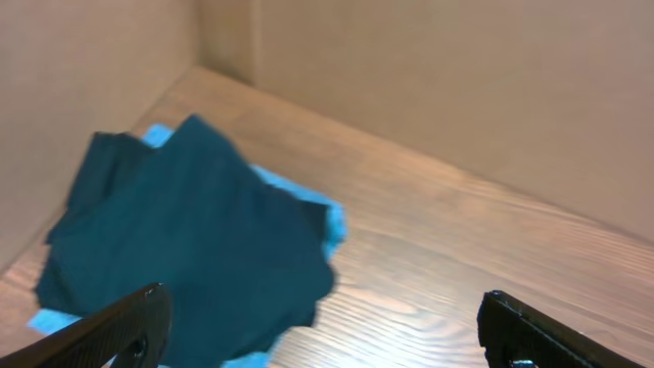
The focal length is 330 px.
fingers to the dark garment at 176,220 how far
Use cm.
=> 26.3 centimeters
